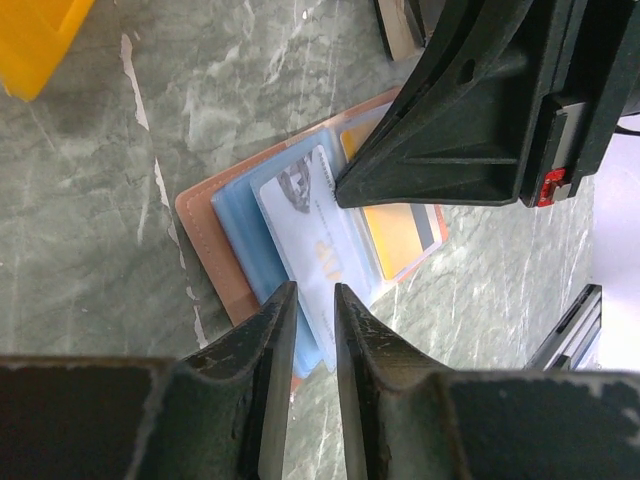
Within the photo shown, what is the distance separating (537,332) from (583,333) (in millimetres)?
203

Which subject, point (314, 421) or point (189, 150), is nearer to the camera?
point (189, 150)

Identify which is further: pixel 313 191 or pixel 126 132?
pixel 313 191

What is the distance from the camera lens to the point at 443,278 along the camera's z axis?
0.284m

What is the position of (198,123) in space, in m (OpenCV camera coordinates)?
(-0.046, -0.045, 0.149)

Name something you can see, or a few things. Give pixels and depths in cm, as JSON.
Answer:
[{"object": "light blue credit card", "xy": [318, 232], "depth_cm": 18.0}, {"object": "orange-gold card", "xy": [402, 232], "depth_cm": 22.6}, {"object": "tan card holder", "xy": [203, 232], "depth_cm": 14.8}]

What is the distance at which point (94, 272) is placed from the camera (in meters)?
0.129

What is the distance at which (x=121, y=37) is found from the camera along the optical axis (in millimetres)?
128

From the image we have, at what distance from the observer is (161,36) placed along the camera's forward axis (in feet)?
0.449

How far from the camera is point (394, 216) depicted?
0.221 meters

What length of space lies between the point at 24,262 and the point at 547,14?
0.178 metres

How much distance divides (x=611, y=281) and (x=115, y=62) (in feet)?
2.402

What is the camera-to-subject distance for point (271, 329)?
0.108 metres

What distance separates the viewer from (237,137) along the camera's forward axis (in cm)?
16.1

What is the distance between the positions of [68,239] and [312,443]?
0.157m

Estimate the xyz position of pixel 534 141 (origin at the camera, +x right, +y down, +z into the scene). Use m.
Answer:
(0.085, -0.040, 0.153)

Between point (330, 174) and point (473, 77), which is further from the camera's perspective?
point (330, 174)

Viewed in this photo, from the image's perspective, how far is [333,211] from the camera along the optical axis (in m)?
0.188
